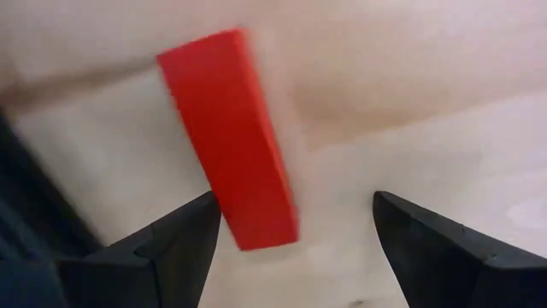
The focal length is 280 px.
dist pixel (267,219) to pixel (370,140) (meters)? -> 0.051 m
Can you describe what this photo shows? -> A red rectangular block lies on a pale wooden surface with darker grain. Two black gripper fingers reach in from the bottom edge, one on each side of the block's lower end. There is also a blurry dark object at the left edge.
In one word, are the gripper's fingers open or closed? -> Open
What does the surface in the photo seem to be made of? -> Light-coloured wood
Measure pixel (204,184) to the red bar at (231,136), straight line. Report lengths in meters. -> 0.039 m
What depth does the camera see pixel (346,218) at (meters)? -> 0.128 m
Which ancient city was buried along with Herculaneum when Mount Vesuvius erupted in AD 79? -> Pompeii was buried in the eruption of Mount Vesuvius in AD 79.
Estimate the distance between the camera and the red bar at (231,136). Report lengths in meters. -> 0.091 m
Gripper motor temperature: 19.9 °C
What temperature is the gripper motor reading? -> The gripper motor is reading 19.9 °C.
